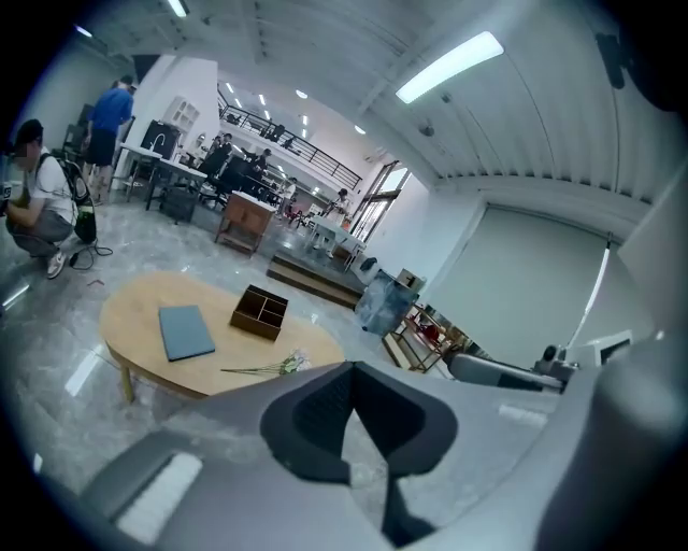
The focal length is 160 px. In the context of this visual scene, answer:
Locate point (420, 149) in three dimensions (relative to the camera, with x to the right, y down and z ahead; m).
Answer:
(1.187, -2.159, 2.115)

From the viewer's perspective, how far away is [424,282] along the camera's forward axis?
217.5 cm

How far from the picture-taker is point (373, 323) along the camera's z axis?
2094 millimetres

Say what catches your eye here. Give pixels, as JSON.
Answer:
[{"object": "table", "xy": [141, 311]}, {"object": "box", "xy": [259, 311]}]

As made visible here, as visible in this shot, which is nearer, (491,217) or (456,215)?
(491,217)

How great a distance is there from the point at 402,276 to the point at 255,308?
2.275 m

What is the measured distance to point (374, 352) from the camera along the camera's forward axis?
1765mm

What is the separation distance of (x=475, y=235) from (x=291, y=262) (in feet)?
8.873

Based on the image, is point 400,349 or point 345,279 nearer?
point 400,349

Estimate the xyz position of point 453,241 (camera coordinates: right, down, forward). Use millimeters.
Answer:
(1464, -542, 2022)

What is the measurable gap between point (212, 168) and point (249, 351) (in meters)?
3.546

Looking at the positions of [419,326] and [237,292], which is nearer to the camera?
[237,292]

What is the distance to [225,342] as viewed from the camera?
1.500 feet

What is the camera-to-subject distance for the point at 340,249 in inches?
164.14

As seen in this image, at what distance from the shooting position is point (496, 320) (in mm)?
1380

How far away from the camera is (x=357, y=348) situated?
168.4cm

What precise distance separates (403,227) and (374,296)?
171.7 cm

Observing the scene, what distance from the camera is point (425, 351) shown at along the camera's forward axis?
1.771 metres
